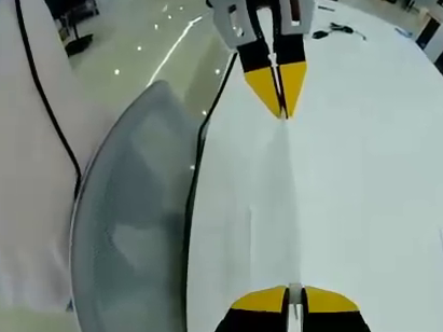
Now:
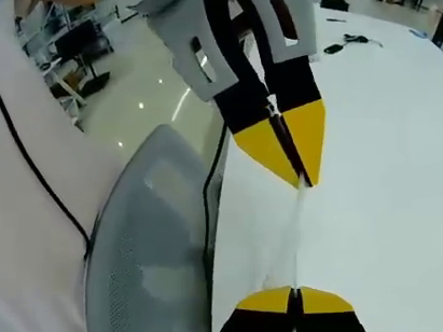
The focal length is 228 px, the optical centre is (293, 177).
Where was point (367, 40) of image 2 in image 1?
[352, 31]
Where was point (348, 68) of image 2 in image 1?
[331, 54]
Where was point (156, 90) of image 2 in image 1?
[135, 56]
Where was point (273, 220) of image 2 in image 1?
[249, 182]
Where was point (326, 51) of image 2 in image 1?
[313, 35]
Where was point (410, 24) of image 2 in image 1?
[397, 22]
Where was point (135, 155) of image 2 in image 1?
[130, 108]
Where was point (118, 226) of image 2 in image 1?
[108, 174]
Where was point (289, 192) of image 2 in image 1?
[265, 158]
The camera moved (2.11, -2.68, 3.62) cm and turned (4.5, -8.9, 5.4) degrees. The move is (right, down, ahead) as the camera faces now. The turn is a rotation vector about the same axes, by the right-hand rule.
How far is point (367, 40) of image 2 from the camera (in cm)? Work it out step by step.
In image 1: (352, 31)
Lens distortion: too large to triangulate
Estimated depth ~ 89.9 cm
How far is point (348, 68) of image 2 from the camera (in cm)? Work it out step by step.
In image 1: (331, 54)
Lens distortion: too large to triangulate
Estimated depth ~ 71.0 cm
